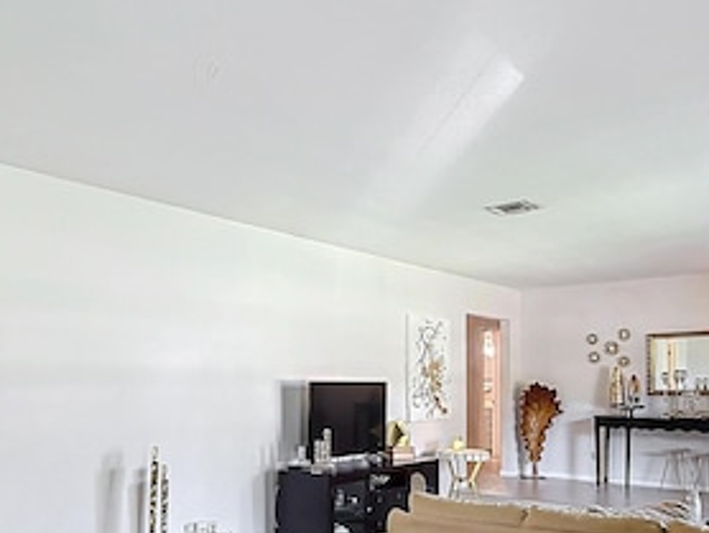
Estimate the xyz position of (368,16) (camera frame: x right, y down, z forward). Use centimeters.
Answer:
(2, -77, 259)

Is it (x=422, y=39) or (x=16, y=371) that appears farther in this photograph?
(x=16, y=371)

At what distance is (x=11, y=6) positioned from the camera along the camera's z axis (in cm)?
237

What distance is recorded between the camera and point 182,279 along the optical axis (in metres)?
4.94

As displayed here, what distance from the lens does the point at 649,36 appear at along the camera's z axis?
2902 millimetres

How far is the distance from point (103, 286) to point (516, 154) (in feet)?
7.73

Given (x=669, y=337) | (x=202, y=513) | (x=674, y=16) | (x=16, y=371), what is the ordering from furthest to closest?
(x=669, y=337), (x=202, y=513), (x=16, y=371), (x=674, y=16)

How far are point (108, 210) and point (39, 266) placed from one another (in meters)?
0.61

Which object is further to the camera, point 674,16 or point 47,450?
point 47,450

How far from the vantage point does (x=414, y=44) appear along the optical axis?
2821 millimetres

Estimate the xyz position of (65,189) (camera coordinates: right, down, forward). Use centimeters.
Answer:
(-166, -44, 426)

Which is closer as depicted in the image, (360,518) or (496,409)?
(360,518)

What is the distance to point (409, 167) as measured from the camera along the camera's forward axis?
424cm

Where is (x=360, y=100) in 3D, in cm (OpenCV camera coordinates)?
(0, -65, 329)

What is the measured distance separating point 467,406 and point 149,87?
23.3 ft

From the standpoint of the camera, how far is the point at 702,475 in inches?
343

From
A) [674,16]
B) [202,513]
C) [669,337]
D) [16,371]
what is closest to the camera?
[674,16]

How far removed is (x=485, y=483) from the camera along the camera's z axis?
8791 mm

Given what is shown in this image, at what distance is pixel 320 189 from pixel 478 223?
152cm

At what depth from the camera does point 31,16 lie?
2442mm

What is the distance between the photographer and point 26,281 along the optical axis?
397 cm

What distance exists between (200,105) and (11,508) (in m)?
2.33

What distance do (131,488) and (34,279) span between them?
4.66ft
